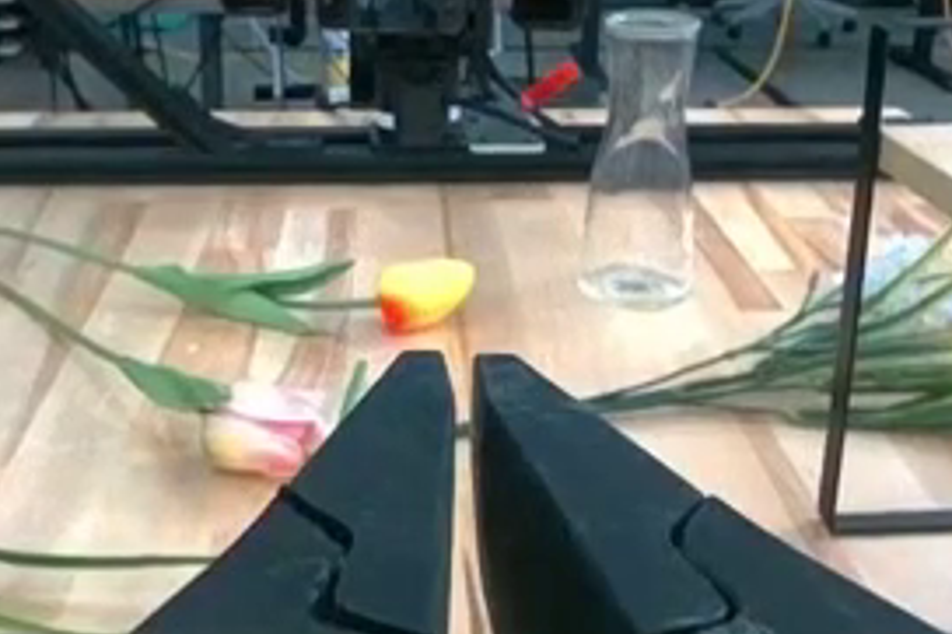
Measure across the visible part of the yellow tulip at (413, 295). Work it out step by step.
Actual size ≈ 4.6 cm
Edge pixels: (376, 295), (467, 295)
Size in pixels = 467 − 376 = 91 px
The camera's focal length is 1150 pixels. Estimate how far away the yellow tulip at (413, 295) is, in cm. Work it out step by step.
Depth = focal length × actual size / size in pixels = 1150 × 4.6 / 91 = 58.1 cm
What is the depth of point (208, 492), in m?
0.429
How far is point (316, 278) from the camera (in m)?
0.601
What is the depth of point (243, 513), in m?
0.417
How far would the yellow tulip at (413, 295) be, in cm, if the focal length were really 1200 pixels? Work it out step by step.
Depth = focal length × actual size / size in pixels = 1200 × 4.6 / 91 = 60.7 cm
